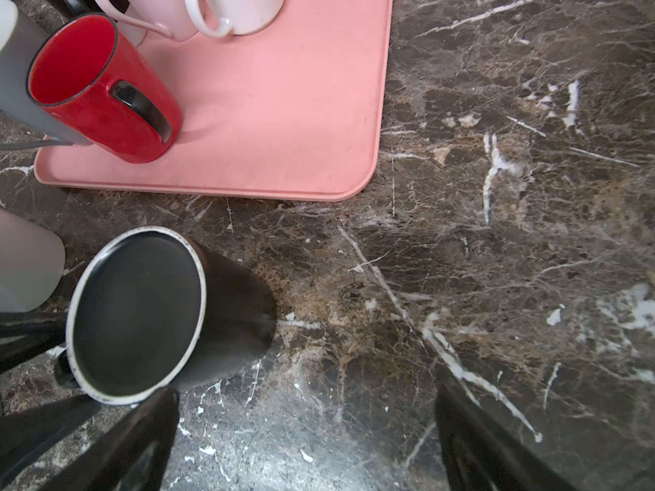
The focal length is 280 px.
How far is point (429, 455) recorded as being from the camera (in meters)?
0.176

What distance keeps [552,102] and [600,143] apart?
4.3 cm

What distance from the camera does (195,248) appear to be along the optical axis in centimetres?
13.1

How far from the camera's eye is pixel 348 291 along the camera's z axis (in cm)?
20.9

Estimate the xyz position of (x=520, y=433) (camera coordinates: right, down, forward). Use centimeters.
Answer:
(11.3, 10.4, 17.4)

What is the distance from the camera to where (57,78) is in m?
0.222

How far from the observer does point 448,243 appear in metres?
0.209

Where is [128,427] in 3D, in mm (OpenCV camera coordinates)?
(-53, 45, 69)

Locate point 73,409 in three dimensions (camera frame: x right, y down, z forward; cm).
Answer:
(-11.8, 7.1, 11.8)

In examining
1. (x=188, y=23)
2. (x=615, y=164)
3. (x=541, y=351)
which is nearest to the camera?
(x=541, y=351)

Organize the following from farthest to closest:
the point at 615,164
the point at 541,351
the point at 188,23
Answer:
the point at 188,23 > the point at 615,164 > the point at 541,351

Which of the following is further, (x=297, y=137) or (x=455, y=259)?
(x=297, y=137)

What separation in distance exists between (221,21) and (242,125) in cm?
10.8

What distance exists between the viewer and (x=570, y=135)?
0.217m

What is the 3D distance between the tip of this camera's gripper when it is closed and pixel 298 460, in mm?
124

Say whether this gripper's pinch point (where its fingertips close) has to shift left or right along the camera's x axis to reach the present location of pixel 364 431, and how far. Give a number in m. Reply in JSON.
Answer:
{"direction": "right", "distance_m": 0.031}

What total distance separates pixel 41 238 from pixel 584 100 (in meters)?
0.478

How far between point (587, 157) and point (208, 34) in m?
0.341

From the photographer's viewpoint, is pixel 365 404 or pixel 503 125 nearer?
pixel 365 404

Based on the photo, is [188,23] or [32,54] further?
[188,23]

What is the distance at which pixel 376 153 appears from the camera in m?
0.220

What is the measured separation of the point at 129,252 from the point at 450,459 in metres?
0.163

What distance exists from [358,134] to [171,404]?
22.1 cm

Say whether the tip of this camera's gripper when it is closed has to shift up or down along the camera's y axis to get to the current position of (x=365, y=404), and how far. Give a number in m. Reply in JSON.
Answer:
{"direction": "down", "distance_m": 0.049}

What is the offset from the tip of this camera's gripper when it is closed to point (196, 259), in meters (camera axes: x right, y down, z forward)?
(-0.056, -0.044, 0.033)

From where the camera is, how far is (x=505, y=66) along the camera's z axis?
241 mm

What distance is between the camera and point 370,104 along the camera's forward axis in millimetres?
247
